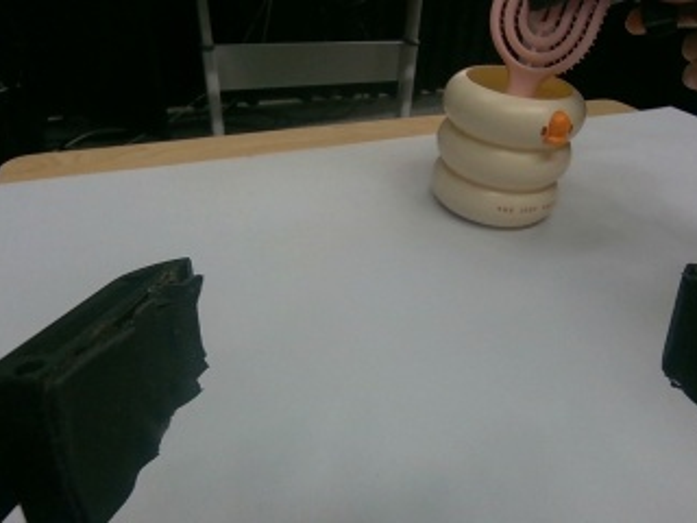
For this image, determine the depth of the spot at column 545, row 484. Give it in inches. 7.7 inches
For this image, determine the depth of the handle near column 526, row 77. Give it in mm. 318 millimetres
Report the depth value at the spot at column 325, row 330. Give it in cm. 26.6 centimetres
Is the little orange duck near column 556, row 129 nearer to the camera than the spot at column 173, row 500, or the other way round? the spot at column 173, row 500
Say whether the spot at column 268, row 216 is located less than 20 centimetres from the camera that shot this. nope
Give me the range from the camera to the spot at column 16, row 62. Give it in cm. 164.4 centimetres
